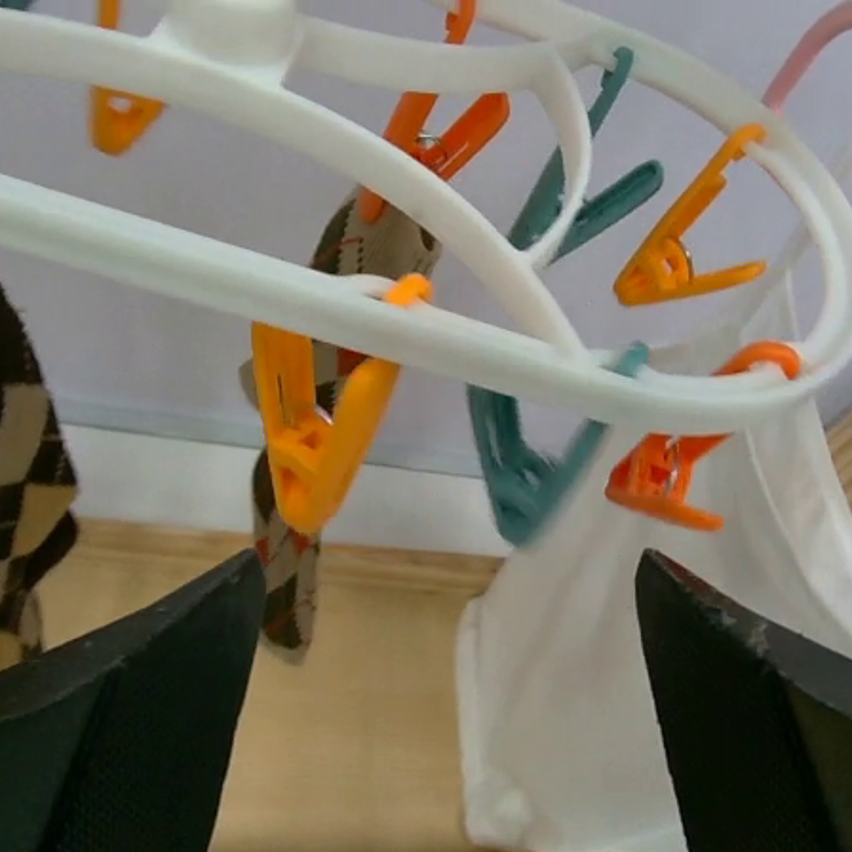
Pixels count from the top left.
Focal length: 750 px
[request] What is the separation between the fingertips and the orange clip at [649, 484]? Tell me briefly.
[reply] The separation between the fingertips and the orange clip at [649, 484] measures 2.9 in.
